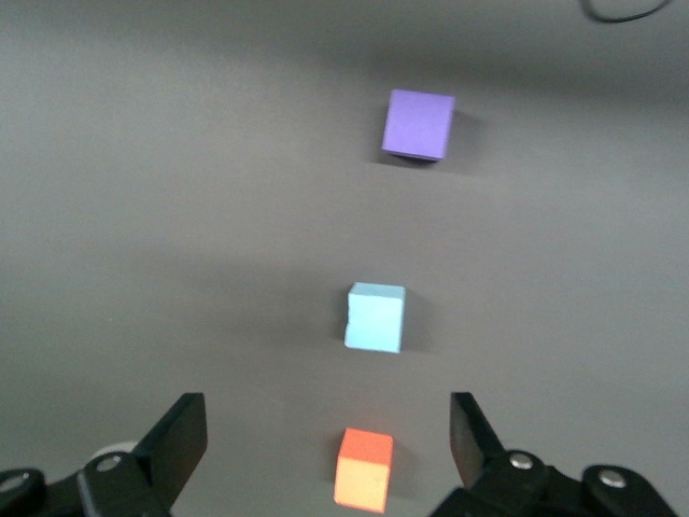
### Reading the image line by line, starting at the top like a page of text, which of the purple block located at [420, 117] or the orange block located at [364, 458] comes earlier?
the purple block

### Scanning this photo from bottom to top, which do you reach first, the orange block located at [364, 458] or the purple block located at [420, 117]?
the orange block

